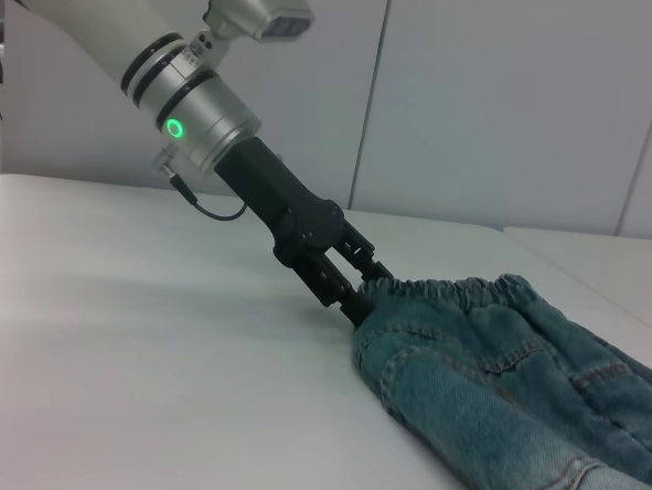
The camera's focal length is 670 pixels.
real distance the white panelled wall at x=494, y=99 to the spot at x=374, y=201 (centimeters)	19
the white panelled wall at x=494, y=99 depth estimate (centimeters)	82
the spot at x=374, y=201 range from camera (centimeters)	85
